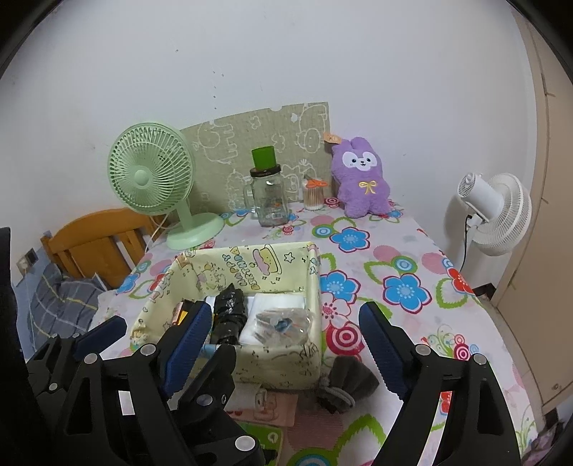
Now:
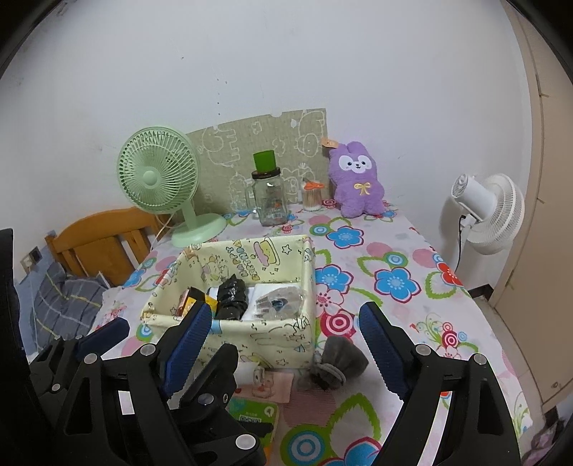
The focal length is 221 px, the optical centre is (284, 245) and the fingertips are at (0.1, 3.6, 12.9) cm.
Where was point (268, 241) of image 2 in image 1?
[268, 248]
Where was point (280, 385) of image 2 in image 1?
[284, 406]
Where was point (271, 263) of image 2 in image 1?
[272, 272]
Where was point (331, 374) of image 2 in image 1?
[340, 398]
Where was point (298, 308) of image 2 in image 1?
[305, 333]
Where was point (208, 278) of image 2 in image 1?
[204, 287]
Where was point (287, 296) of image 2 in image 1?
[291, 317]
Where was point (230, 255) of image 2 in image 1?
[227, 263]
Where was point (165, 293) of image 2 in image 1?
[157, 306]
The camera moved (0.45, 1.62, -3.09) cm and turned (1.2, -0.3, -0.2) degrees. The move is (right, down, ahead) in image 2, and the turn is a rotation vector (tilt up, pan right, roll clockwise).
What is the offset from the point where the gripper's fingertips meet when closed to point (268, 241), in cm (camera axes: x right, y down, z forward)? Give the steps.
Same point in image 1: (268, 248)
Lens distortion: small
With the camera's turn undone = (268, 248) rotated by (-1.2, 0.3, 0.2) degrees = (269, 253)
Disparity in y = 253 − 241 = 12 px
Pixels from centre = 253 − 245 = 8 px
Depth = (focal length × move down − pixels from centre × move ahead) / disparity = (221 × 1.62 − 8 × (-3.09)) / 12 = (358.02 − (-24.72)) / 12 = 382.74 / 12 = 31.9 cm
Right of the camera = (x − centre x) × depth / focal length = (268 − 284) × 31.9 / 221 = -2.3 cm
Down from the camera = (y − centre y) × depth / focal length = (241 − 245) × 31.9 / 221 = -0.6 cm
From the fingertips = (right, down, depth) − fingertips = (-2.3, -0.6, 31.9) − (0.1, 3.6, 12.9) = (-2.4, -4.2, 19.0) cm
Would closing now pinch that exact spot? no
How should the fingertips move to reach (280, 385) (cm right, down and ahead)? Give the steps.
Same point in image 1: (284, 406)
Lens distortion: too large to triangulate
Depth by eye ≈ 21.5 cm
Right of the camera ≈ -0.4 cm
Down from the camera ≈ 15.8 cm
From the fingertips = (right, down, depth) − fingertips = (-0.4, 15.8, 21.5) − (0.1, 3.6, 12.9) = (-0.5, 12.2, 8.6) cm
Would closing now pinch that exact spot? no
